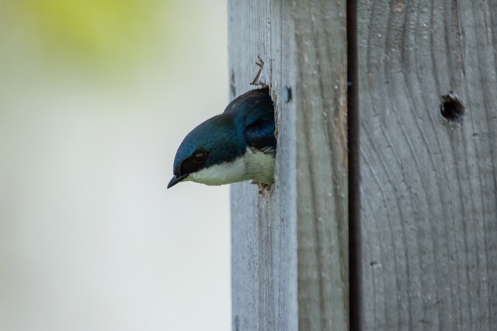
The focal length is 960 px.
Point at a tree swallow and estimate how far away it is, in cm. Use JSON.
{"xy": [231, 145], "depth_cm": 43.1}
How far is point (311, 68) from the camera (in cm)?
34.0
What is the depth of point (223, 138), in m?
0.430
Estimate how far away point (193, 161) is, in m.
0.433
